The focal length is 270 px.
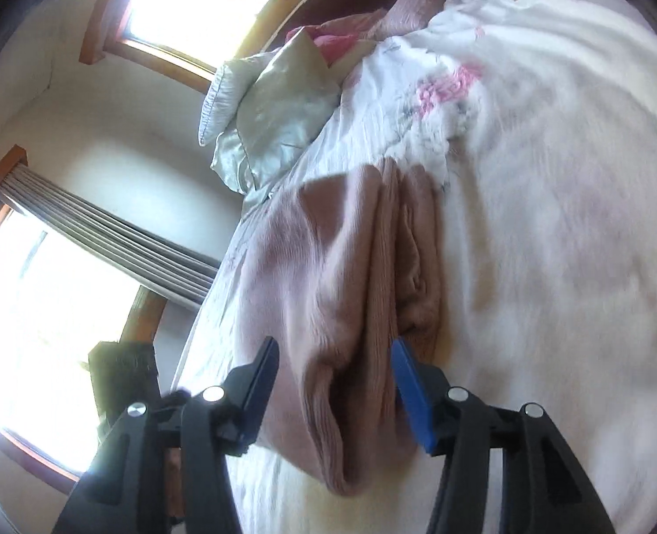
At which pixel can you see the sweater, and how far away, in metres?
[352,270], 0.178 metres

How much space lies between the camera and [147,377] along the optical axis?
9.17 inches

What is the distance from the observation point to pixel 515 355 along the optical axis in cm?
11.0

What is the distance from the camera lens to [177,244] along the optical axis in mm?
1489

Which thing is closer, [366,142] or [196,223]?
[366,142]

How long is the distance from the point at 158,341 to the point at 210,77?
73.09 inches

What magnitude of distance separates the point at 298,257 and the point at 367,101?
497 millimetres

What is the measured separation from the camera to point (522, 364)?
10.4 cm

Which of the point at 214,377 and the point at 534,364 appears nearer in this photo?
the point at 534,364

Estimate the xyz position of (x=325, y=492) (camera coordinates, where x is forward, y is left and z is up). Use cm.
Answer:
(16.0, 0.4, -17.8)

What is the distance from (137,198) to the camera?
1.54 m

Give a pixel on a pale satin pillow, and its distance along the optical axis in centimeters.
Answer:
(272, 111), 77.8 centimeters

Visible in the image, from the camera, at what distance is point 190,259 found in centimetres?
151.8

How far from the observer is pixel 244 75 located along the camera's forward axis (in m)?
0.78

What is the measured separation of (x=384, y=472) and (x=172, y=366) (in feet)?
5.20

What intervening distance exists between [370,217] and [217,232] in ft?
6.28

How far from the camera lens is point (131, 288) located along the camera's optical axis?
1409 mm

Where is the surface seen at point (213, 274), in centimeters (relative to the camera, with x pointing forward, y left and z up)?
(158.8, 71.8, -4.0)

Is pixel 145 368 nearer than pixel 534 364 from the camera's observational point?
No
